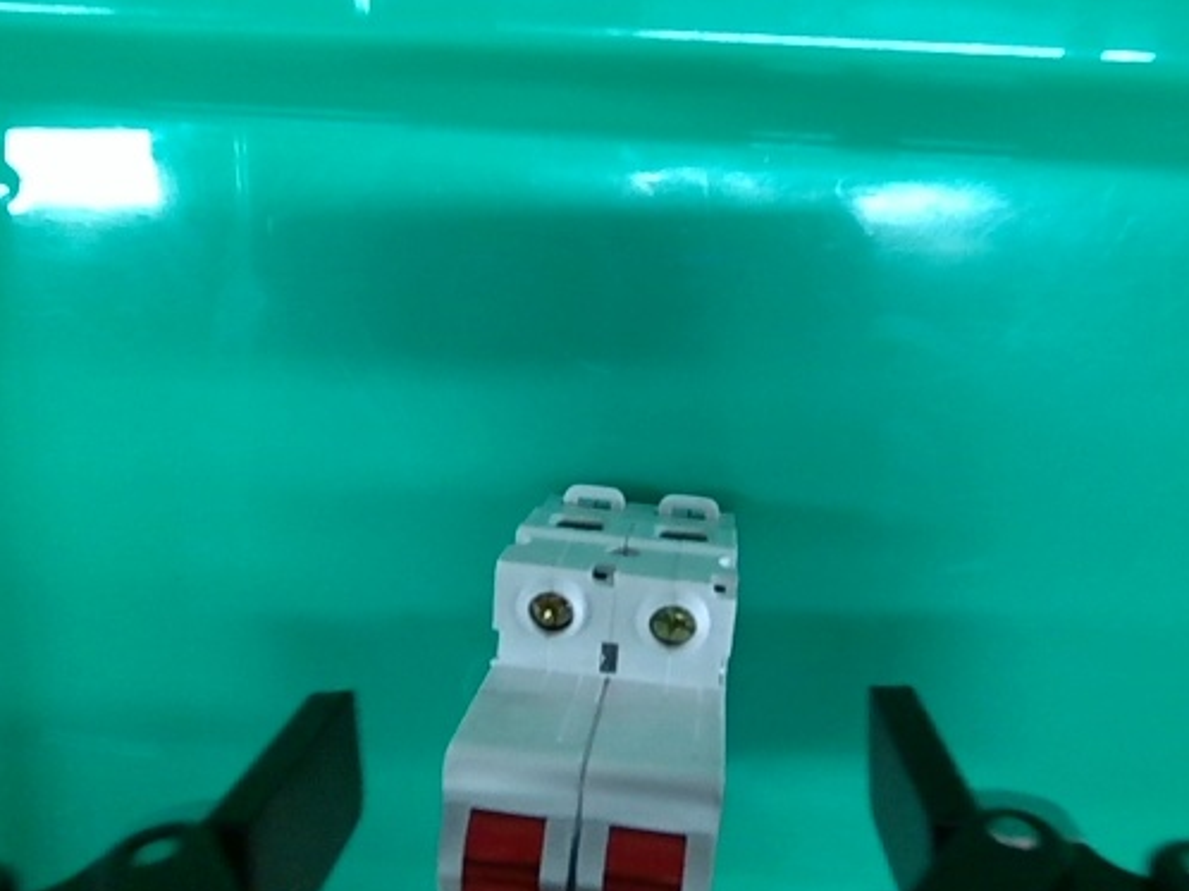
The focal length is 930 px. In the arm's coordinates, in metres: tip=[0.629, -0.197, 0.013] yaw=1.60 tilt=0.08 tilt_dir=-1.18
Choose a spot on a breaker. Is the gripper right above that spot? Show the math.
Breaker: pixel (598, 753)
Where the gripper would land: (613, 710)
Gap right in the image ≈ 0.003 m
Gap up in the image ≈ 0.016 m (measured in the arm's xy plane; from this camera angle, the point appears below the landing spot)
Image right, in the arm's axes = (cos(yaw), sin(yaw)) = (cos(1.60), sin(1.60)) = (-0.029, 1.000)
Image up, in the arm's axes = (-sin(yaw), cos(yaw)) = (-1.000, -0.029)
Move = gap right × image right + gap up × image up = 0.003 × (-0.029, 1.000) + 0.016 × (-1.000, -0.029) = (-0.016, 0.003) m
Target = tip + move = (0.629, -0.197) + (-0.016, 0.003) = (0.613, -0.194) m
Length of the move = √((-0.016)² + 0.003²) = 0.016 m
Lined up (within 0.02 m)? 0.016 < 0.02, so yes
